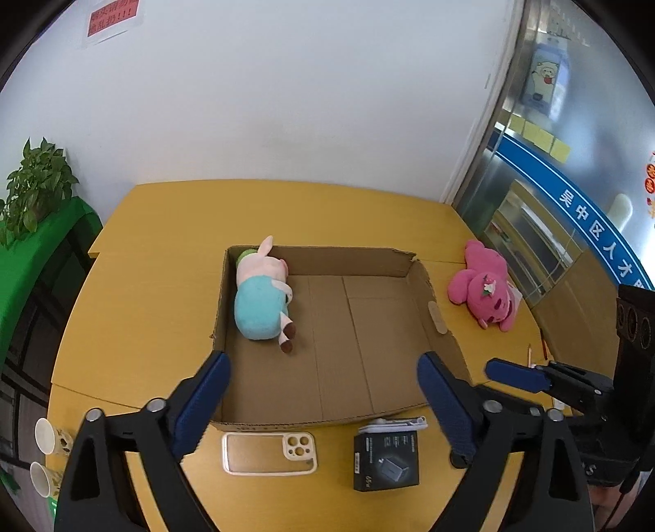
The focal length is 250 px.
<question>For the blue dress at (262, 299) and the pencil at (529, 355), which is farther from the camera? Reply in plain English.</question>
<answer>The pencil, it's more distant.</answer>
<question>The black charger box at (387, 460) is how far from the camera? Reply in plain English.</question>
<answer>Maybe 29.2cm.</answer>
<question>Assess if the spot at (124, 196) is at a larger distance from the camera than the yellow table at (164, 246).</question>
<answer>Yes.</answer>
<question>Pick the nearer of the pink bear plush at (487, 291) and the spot at (277, 467). Reply in plain English.</question>
<answer>The nearer one is the spot at (277, 467).</answer>
<question>Guess how far the open cardboard box at (438, 315) is from the lens. Reply in plain English.</question>
<answer>Depth: 46.0cm.</answer>
